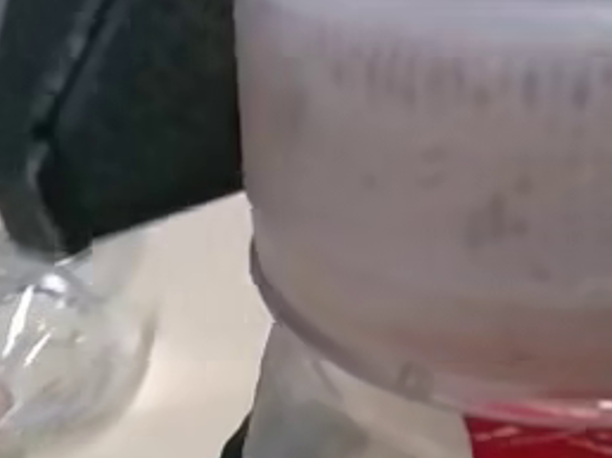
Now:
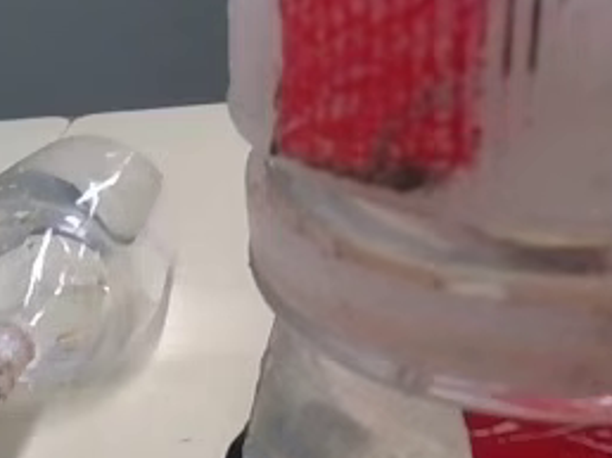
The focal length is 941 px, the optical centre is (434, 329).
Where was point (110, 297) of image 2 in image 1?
[87, 350]
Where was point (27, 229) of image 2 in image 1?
[8, 286]
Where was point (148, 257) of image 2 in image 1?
[123, 312]
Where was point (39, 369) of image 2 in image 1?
[20, 416]
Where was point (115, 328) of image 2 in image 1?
[92, 378]
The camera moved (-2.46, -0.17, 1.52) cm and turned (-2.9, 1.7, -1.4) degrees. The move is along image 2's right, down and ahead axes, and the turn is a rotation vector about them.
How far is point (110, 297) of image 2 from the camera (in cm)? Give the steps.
Same point in image 1: (87, 350)
Lens distortion: small
Without the rotation = (87, 350) rotated by (2.9, -1.7, 1.4) degrees = (55, 293)
Shift in x = 55 - 110 = -55 px
Pixels from centre = 55 - 434 = -379 px
Depth = (focal length * move right - pixels from centre * move ahead) / shift = (941 * (-2.46) - (-379) * 1.52) / (-55) = (-2314.86 - (-576.08)) / (-55) = -1738.78 / (-55) = 31.6 cm
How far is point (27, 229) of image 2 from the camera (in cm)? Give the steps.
Same point in image 1: (8, 286)
Lens distortion: small
Without the rotation = (8, 286) rotated by (2.9, -1.7, 1.4) degrees = (-26, 226)
Shift in x = -26 - 27 = -53 px
Pixels from centre = -26 - 434 = -460 px
Depth = (focal length * move right - pixels from centre * move ahead) / shift = (941 * (-2.46) - (-460) * 1.52) / (-53) = (-2314.86 - (-699.2)) / (-53) = -1615.66 / (-53) = 30.5 cm
